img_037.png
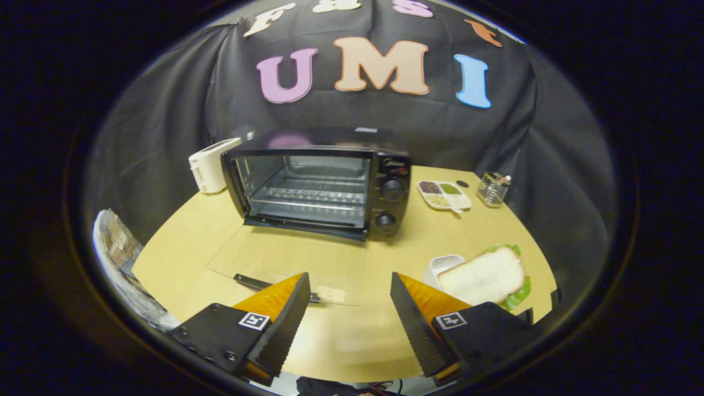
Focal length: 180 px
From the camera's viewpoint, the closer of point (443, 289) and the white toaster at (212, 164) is point (443, 289).
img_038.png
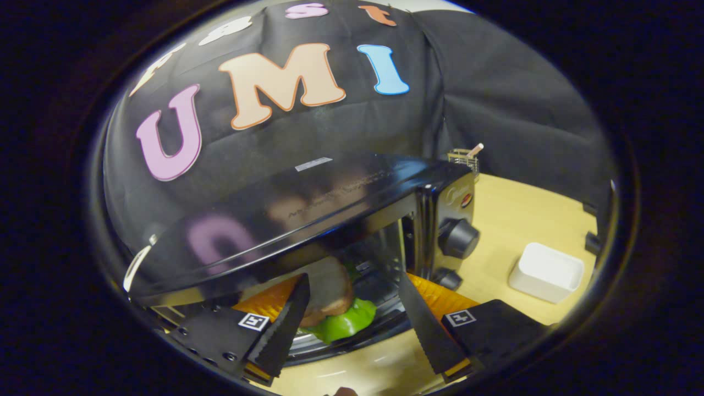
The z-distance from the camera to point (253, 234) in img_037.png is 34.5 cm.
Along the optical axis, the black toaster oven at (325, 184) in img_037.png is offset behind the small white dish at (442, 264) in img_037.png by 19.8 cm.
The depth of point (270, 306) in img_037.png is 8.2 cm.
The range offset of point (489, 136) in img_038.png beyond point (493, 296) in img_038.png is 48.2 cm.
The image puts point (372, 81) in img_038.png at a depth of 48.1 cm.
